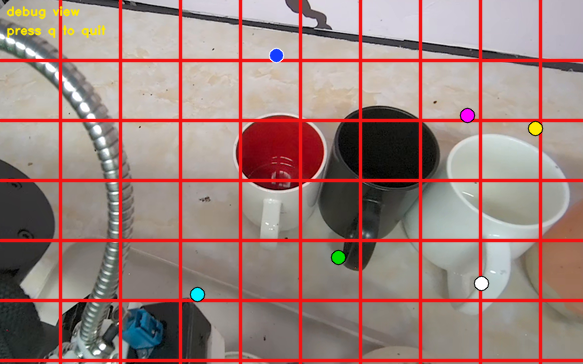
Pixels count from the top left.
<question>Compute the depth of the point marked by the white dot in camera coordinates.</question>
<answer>The depth is 0.28m.</answer>
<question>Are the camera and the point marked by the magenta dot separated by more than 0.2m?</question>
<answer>Yes</answer>
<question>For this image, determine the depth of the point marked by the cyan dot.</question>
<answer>It's roughly 0.31m from the lens.</answer>
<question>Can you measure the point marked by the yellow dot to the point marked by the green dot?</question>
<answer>Close to 0.27m.</answer>
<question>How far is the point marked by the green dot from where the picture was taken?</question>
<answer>About 0.35m from the camera.</answer>
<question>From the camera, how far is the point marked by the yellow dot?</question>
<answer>0.45m from the camera.</answer>
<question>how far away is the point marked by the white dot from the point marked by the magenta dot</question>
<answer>Approximately 0.23m.</answer>
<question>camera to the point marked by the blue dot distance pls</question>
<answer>I'd say 0.50m.</answer>
